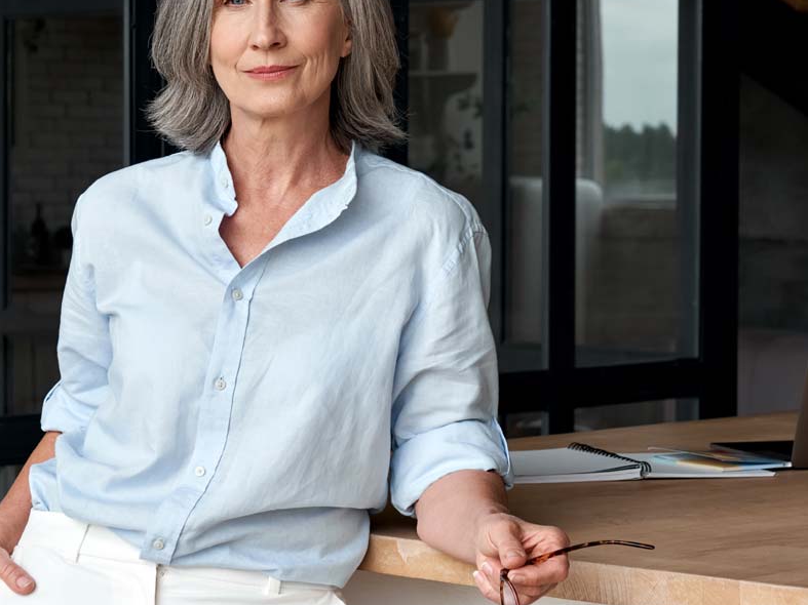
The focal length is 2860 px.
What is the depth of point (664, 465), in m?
4.130
